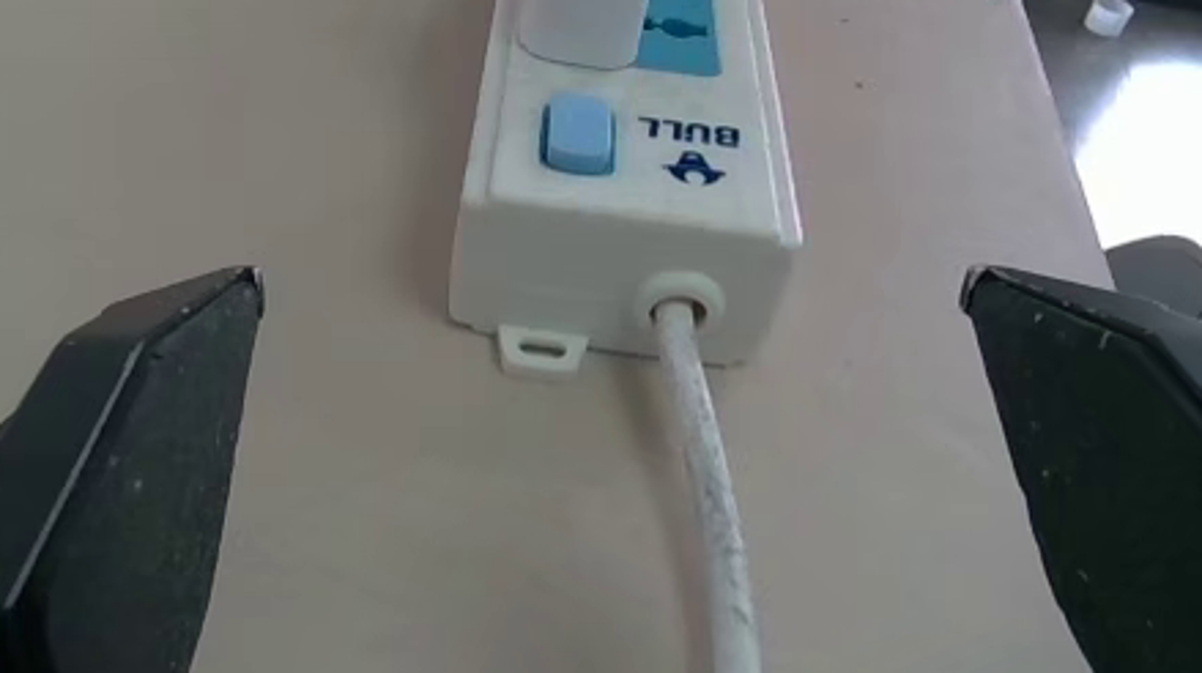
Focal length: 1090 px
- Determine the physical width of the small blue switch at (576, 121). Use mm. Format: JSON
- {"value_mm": 12}
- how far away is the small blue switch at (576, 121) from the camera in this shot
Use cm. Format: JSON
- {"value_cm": 18.4}
